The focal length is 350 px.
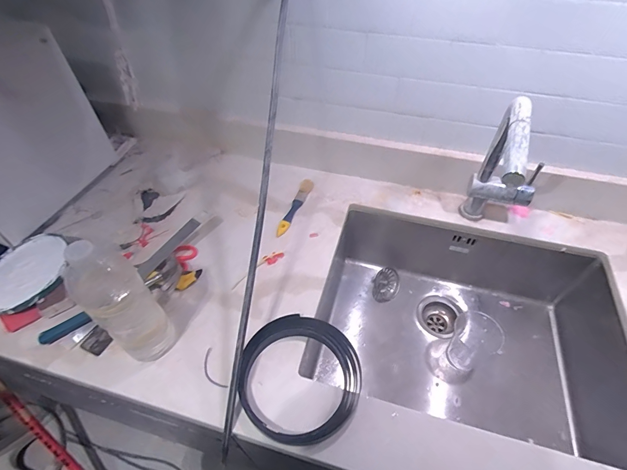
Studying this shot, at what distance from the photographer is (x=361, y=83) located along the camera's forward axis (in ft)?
2.399

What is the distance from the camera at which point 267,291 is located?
2.205 feet

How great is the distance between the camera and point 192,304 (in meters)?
0.652

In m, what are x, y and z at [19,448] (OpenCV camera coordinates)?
(-1.022, 0.741, 1.221)

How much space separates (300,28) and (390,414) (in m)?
0.683

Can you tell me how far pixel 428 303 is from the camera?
2.955ft

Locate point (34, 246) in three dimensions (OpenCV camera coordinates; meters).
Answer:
(-0.567, 0.024, 0.714)

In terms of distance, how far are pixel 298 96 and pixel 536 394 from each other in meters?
0.835

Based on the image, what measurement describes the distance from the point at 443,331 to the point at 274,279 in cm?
48.4

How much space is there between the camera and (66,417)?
134.9 centimetres

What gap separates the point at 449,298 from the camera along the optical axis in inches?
35.50

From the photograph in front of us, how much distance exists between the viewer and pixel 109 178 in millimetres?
881

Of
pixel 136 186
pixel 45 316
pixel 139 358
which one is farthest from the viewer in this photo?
pixel 136 186

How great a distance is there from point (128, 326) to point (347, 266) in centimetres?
58.4

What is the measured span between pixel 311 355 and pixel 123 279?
43.6 cm

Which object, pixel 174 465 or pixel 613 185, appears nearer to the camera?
pixel 613 185

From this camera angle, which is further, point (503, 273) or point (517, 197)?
point (503, 273)

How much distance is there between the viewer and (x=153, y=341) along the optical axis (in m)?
0.550

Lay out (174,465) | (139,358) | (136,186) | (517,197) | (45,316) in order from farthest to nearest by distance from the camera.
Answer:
(174,465), (136,186), (517,197), (45,316), (139,358)

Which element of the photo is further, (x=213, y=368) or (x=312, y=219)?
(x=312, y=219)

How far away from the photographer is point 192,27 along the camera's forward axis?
79.5cm

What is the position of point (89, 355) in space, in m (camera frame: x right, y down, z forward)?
(-0.377, 0.204, 0.594)

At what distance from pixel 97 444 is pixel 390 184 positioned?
1360 millimetres
